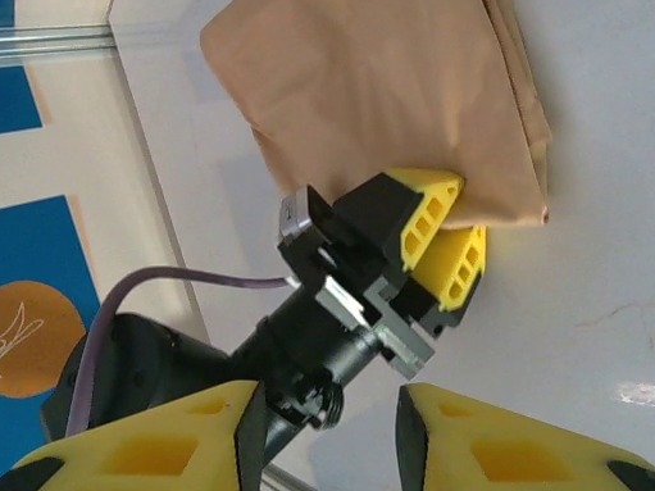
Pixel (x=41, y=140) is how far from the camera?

Close to 75.2 cm.

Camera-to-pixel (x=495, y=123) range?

About 24.9 cm from the camera.

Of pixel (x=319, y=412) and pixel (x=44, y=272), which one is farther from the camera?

Probably pixel (x=44, y=272).

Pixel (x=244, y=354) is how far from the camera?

I'd say 26.4 cm.

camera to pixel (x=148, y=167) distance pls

Its depth is about 82.5 cm.

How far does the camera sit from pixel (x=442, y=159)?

Its depth is about 28.2 cm.

